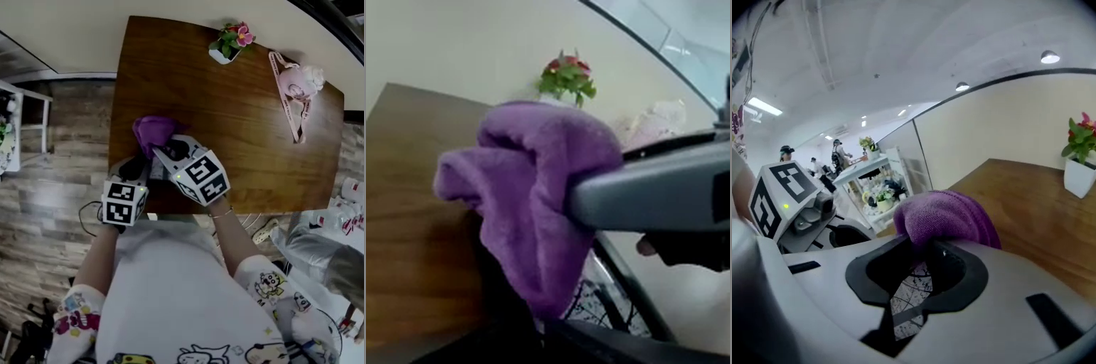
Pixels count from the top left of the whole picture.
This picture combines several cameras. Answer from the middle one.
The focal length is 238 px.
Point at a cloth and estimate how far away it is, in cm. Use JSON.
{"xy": [540, 193], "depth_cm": 9.8}
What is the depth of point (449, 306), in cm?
11.6
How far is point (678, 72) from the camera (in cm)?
55.6
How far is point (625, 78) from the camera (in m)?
0.515
